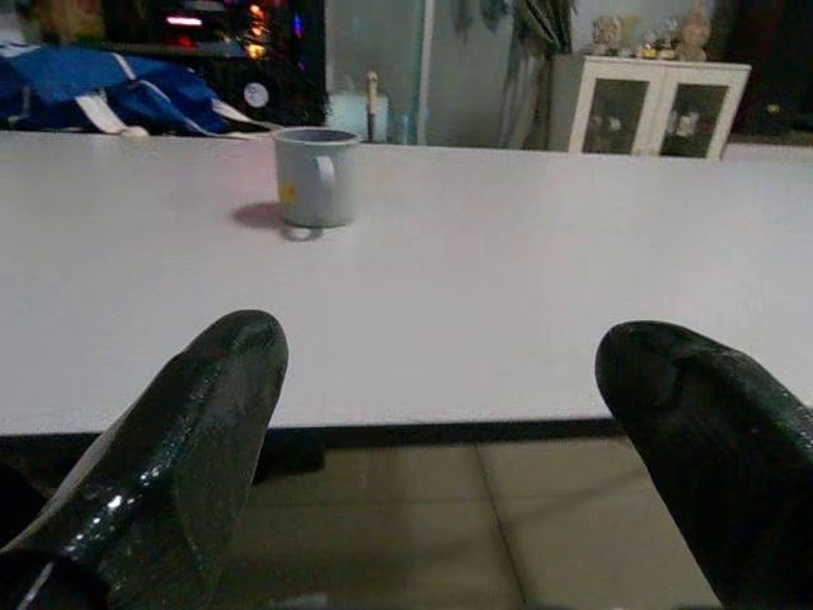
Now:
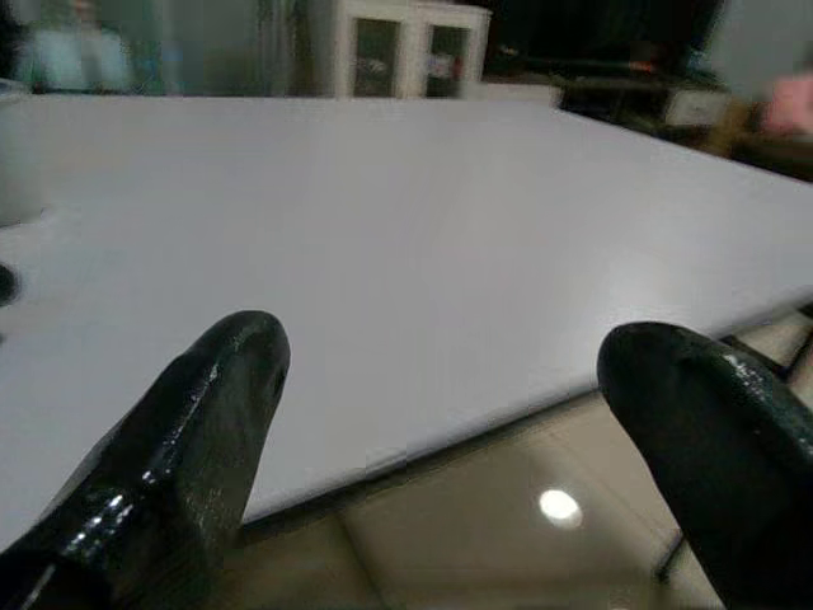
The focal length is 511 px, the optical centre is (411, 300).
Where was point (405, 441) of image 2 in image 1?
hidden
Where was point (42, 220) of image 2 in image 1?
[354, 225]
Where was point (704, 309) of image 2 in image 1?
out of view
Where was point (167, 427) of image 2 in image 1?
on the gripper
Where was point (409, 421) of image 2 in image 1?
hidden
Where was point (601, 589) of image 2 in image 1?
out of view
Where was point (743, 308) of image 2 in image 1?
out of view
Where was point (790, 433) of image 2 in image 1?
on the gripper
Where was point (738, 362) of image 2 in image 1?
on the gripper
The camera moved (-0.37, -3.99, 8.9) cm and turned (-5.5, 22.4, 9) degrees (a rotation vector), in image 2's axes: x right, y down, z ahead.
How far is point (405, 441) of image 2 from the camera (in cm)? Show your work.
Same point in image 1: hidden, so can't triangulate
Estimated depth: about 20.7 cm
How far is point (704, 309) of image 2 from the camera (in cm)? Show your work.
Same point in image 1: out of view, so can't triangulate
Estimated depth: about 33.9 cm
